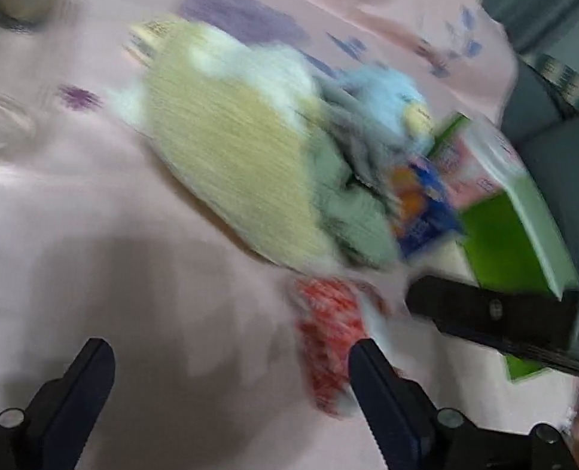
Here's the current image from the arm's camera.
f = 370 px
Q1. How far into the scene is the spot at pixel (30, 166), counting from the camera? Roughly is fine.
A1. 15 cm

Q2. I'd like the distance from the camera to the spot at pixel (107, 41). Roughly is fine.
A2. 22 cm

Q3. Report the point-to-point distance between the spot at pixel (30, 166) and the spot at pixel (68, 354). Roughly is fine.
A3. 10 cm

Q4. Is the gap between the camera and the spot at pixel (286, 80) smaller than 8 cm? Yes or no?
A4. no

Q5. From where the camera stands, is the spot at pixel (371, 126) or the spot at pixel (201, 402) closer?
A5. the spot at pixel (201, 402)

